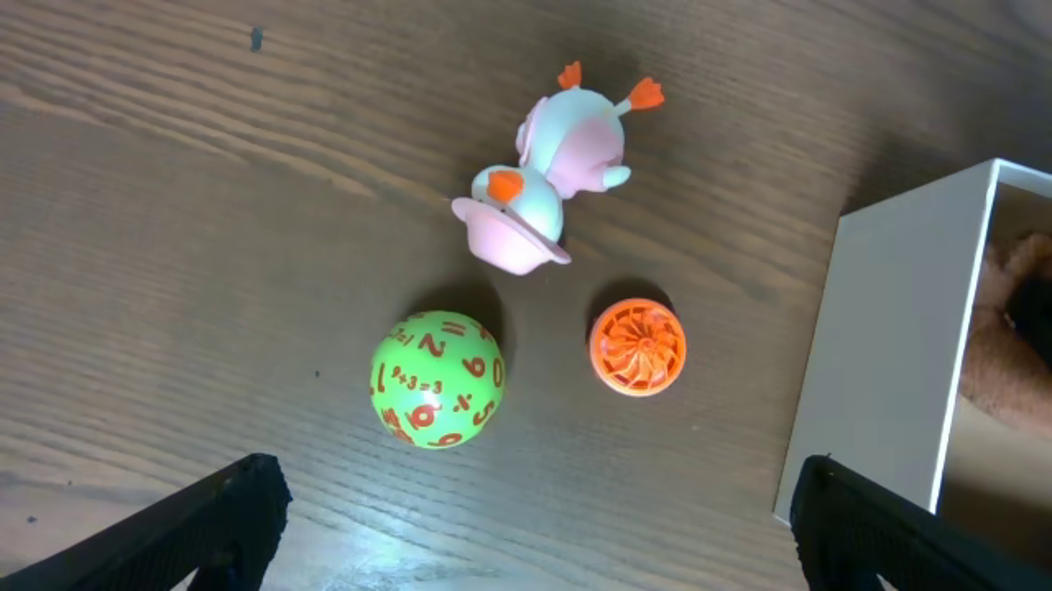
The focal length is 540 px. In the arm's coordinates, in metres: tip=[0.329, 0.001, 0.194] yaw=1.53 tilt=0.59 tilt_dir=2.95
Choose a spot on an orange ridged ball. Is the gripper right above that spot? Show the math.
Orange ridged ball: pixel (638, 343)
Spot straight below the gripper: (492, 411)
Gap right in the image ≈ 0.077 m
Gap up in the image ≈ 0.033 m
Image right, in the arm's axes = (cos(yaw), sin(yaw)) = (cos(1.53), sin(1.53)) = (0.041, 0.999)
Image up, in the arm's axes = (-sin(yaw), cos(yaw)) = (-0.999, 0.041)
Move = gap right × image right + gap up × image up = 0.077 × (0.041, 0.999) + 0.033 × (-0.999, 0.041) = (-0.030, 0.078) m
Goal = tip + move = (0.329, 0.001) + (-0.030, 0.078) = (0.299, 0.079) m
Distance to move = √((-0.030)² + 0.078²) = 0.084 m
Lined up (within 0.02 m)? 0.084 ≥ 0.02, so no
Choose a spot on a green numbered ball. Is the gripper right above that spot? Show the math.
Green numbered ball: pixel (438, 381)
Spot straight below the gripper: (492, 411)
Gap right in the image ≈ -0.024 m
Gap up in the image ≈ 0.014 m
Image right, in the arm's axes = (cos(yaw), sin(yaw)) = (cos(1.53), sin(1.53)) = (0.041, 0.999)
Image up, in the arm's axes = (-sin(yaw), cos(yaw)) = (-0.999, 0.041)
Move = gap right × image right + gap up × image up = -0.024 × (0.041, 0.999) + 0.014 × (-0.999, 0.041) = (-0.015, -0.023) m
Goal = tip + move = (0.329, 0.001) + (-0.015, -0.023) = (0.314, -0.022) m
Distance to move = √((-0.015)² + (-0.023)²) = 0.027 m
Lined up (within 0.02 m)? 0.027 ≥ 0.02, so no
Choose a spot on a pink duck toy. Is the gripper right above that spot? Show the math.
Pink duck toy: pixel (543, 181)
Spot straight below the gripper: (492, 411)
Gap right in the image ≈ 0.023 m
Gap up in the image ≈ 0.112 m
Image right, in the arm's axes = (cos(yaw), sin(yaw)) = (cos(1.53), sin(1.53)) = (0.041, 0.999)
Image up, in the arm's axes = (-sin(yaw), cos(yaw)) = (-0.999, 0.041)
Move = gap right × image right + gap up × image up = 0.023 × (0.041, 0.999) + 0.112 × (-0.999, 0.041) = (-0.111, 0.028) m
Goal = tip + move = (0.329, 0.001) + (-0.111, 0.028) = (0.218, 0.029) m
Distance to move = √((-0.111)² + 0.028²) = 0.114 m
Lined up (within 0.02 m)? 0.114 ≥ 0.02, so no
